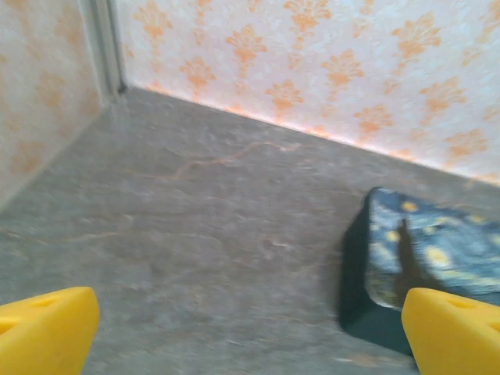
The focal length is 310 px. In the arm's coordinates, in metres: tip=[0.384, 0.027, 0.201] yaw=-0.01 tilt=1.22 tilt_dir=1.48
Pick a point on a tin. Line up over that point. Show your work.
Tin: pixel (437, 258)
Where the gripper would land: below the image
Error right in the image ≈ 0.184 m
Error up in the image ≈ 0.098 m
Image right, in the arm's axes = (cos(yaw), sin(yaw)) = (cos(-0.01), sin(-0.01)) = (1.000, -0.010)
Image up, in the arm's axes = (-sin(yaw), cos(yaw)) = (0.010, 1.000)
Move = error right × image right + error up × image up = 0.184 × (1.000, -0.010) + 0.098 × (0.010, 1.000) = (0.185, 0.096) m
Goal = tip + move = (0.384, 0.027) + (0.185, 0.096) = (0.569, 0.123) m
Distance to move = √(0.185² + 0.096²) = 0.208 m
Already lined up (within 0.02 m)? 0.208 ≥ 0.02, so no
